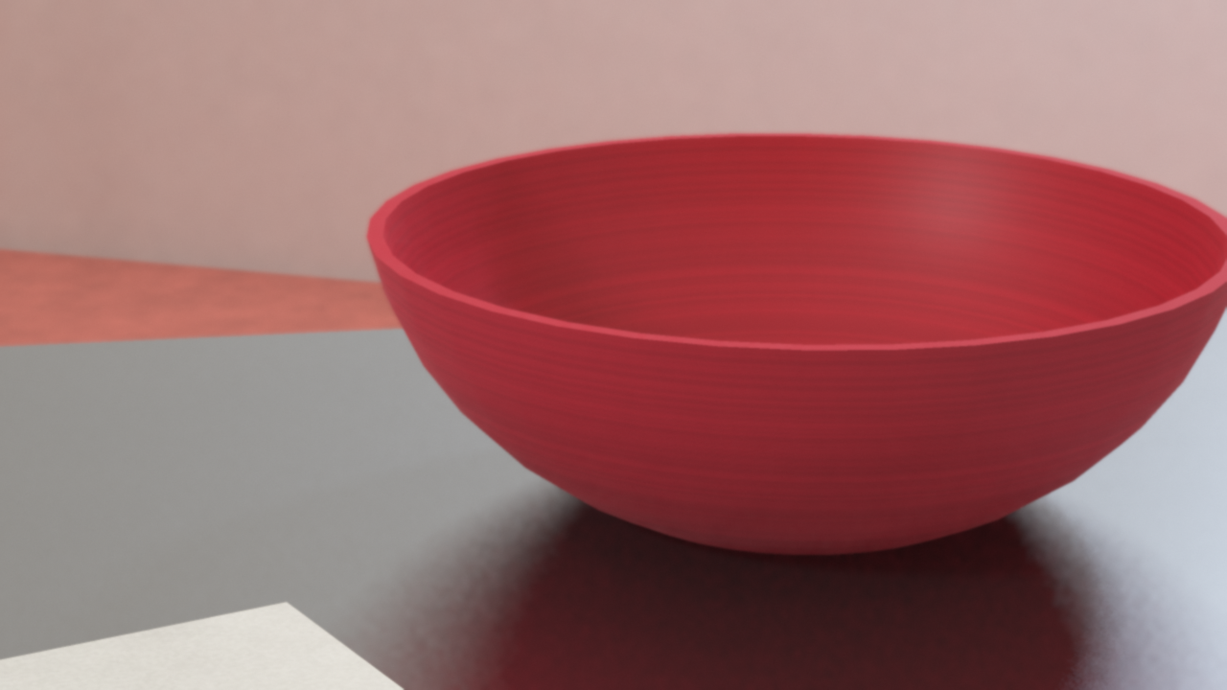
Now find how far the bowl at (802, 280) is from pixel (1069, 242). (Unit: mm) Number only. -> 57
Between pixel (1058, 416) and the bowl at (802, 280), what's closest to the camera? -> pixel (1058, 416)
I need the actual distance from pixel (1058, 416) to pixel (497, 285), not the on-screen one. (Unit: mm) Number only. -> 140
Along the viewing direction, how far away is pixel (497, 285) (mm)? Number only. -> 595
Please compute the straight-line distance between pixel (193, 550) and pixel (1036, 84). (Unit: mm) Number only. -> 2894
